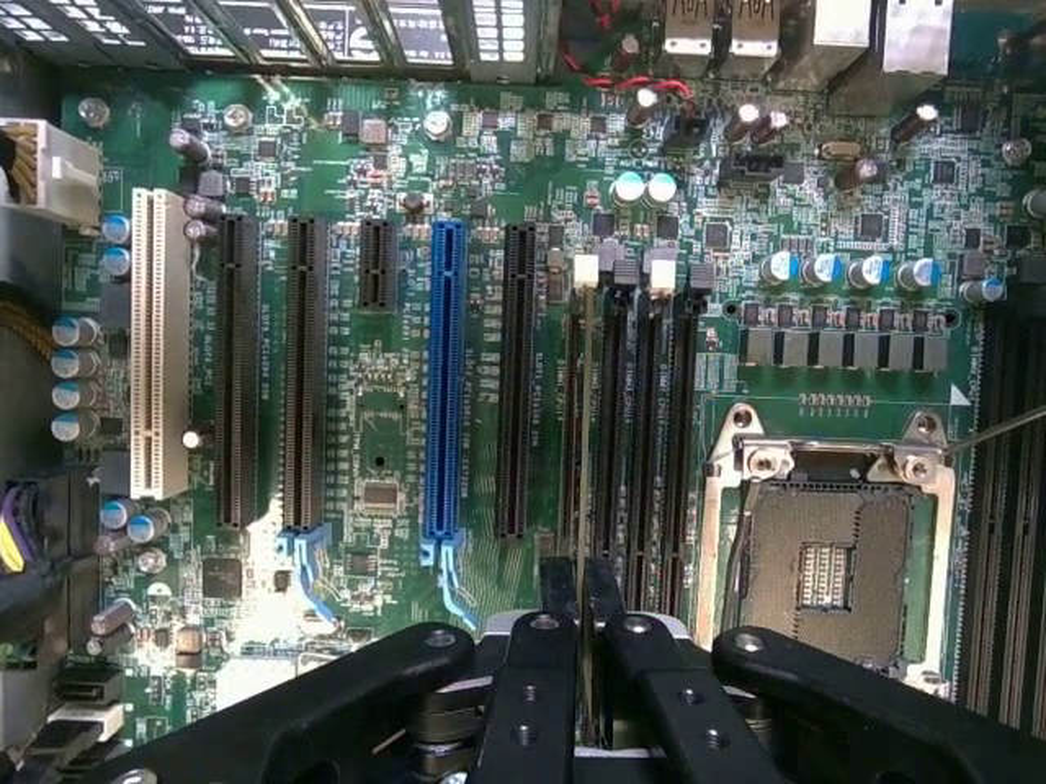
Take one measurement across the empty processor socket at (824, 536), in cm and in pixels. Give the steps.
Physical size ≈ 7.5 cm
Opposite edges: (701, 530), (946, 543)
Apparent size = √((946 − 701)² + (543 − 530)²) = 245 px
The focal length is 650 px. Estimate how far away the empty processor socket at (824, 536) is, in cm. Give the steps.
Depth = focal length × physical size / apparent size = 650 × 7.5 / 245 = 19.9 cm
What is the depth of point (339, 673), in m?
0.09
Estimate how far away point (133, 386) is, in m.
0.17
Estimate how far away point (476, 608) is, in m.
0.19
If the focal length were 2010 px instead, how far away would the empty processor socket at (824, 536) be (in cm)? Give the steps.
Depth = focal length × physical size / apparent size = 2010 × 7.5 / 245 = 61.5 cm
